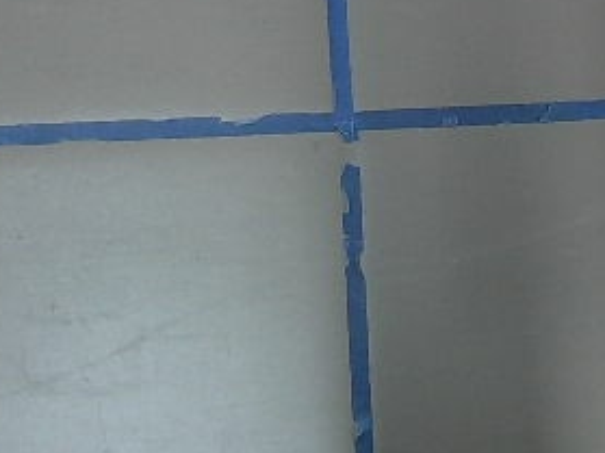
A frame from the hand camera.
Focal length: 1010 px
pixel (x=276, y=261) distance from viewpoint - 51.6 centimeters.
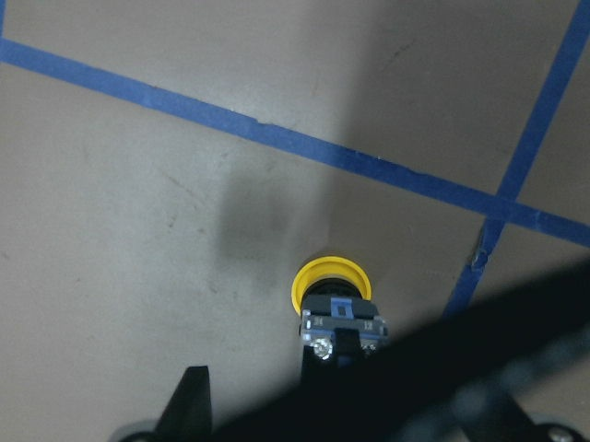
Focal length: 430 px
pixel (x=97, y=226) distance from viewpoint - 20.6 centimeters.
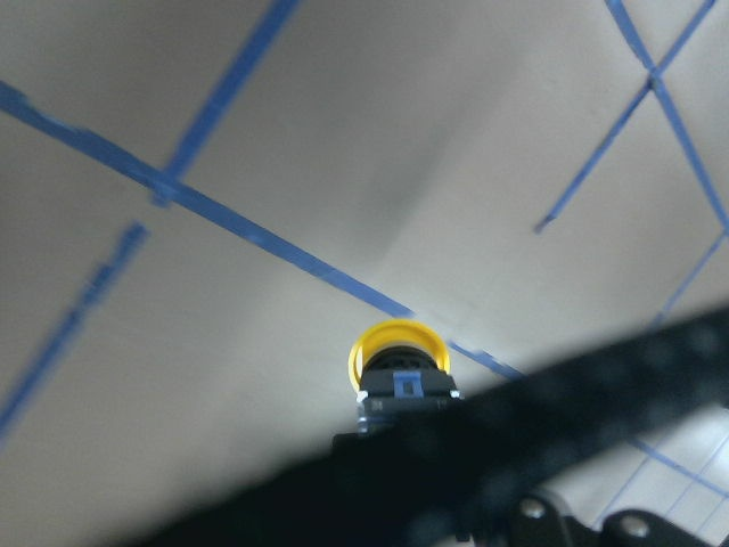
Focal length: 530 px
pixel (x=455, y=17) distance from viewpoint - 28.2 centimeters.
